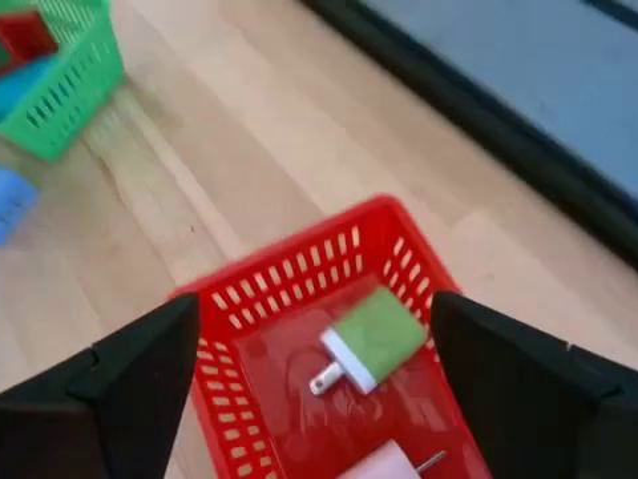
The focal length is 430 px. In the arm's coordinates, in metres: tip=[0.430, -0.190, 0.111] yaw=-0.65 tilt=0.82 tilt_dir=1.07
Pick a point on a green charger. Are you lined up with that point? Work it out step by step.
Green charger: at (375, 339)
Going straight down, the gripper lands at: (338, 372)
Offset right in the picture ≈ 0.017 m
Offset up in the picture ≈ 0.012 m
Picture right, in the arm's axes = (cos(yaw), sin(yaw)) = (cos(-0.65), sin(-0.65)) = (0.796, -0.605)
Picture up, in the arm's axes = (-sin(yaw), cos(yaw)) = (0.605, 0.796)
Move = offset right × picture right + offset up × picture up = 0.017 × (0.796, -0.605) + 0.012 × (0.605, 0.796) = (0.021, -0.001) m
Goal = tip + move = (0.430, -0.190) + (0.021, -0.001) = (0.451, -0.191) m
Distance to move = √(0.021² + (-0.001)²) = 0.021 m
Lined up (within 0.02 m)? 0.021 ≥ 0.02, so no
